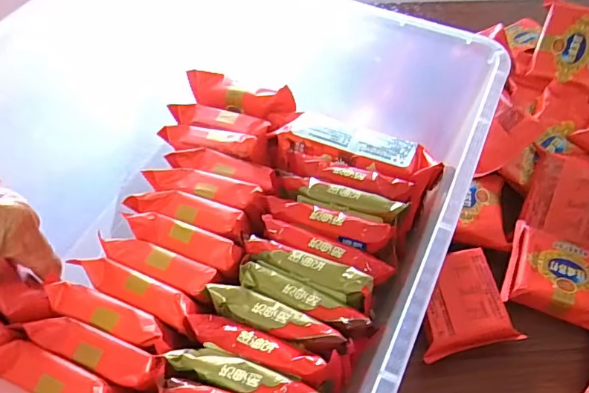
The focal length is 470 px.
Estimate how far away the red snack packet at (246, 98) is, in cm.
38.3
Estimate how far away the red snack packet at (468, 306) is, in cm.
33.4
